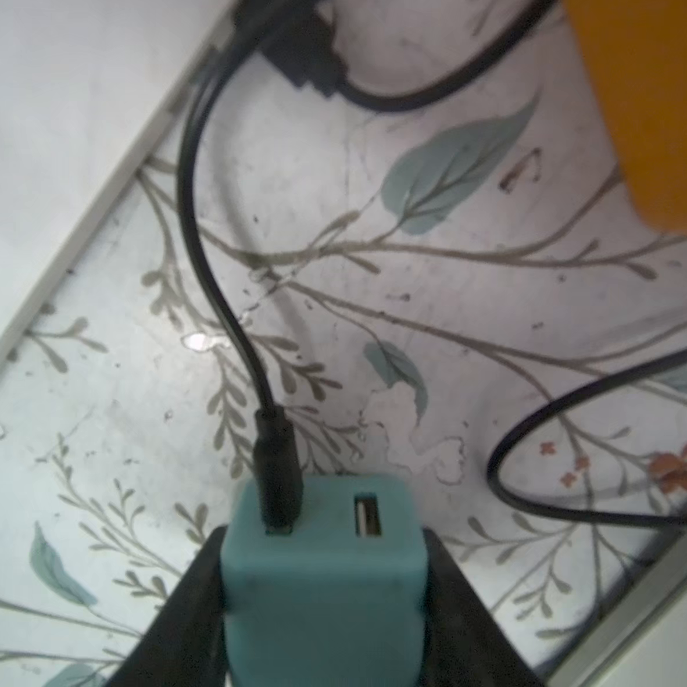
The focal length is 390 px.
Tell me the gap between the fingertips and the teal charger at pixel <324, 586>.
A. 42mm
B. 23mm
B. 23mm
